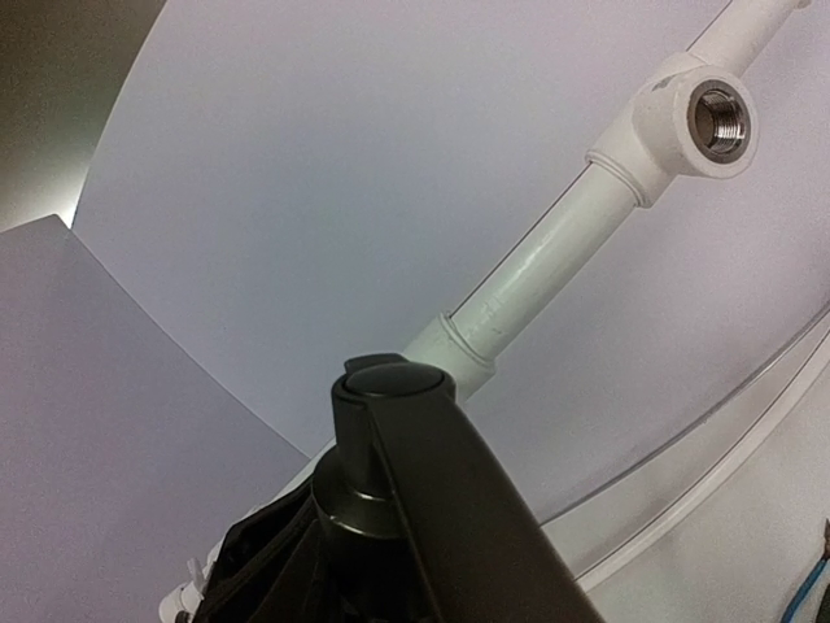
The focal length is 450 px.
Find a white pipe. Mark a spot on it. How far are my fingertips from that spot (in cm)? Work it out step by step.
Where the fingertips would meet: pixel (402, 539), depth ≈ 9.3 cm
White pipe: pixel (598, 201), depth ≈ 15.2 cm
Forward = object depth − fingertip depth = 15.2 − 9.3 = 5.9 cm
Right of the fingertips ≈ 7.3 cm
Down from the fingertips ≈ -9.3 cm
Straight-line distance = √(forward² + right² + down²) = √(5.9² + 7.3² + (-9.3)²) = 13.2 cm
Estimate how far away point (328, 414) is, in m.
0.639
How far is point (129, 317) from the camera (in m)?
0.621
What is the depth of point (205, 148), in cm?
52.4
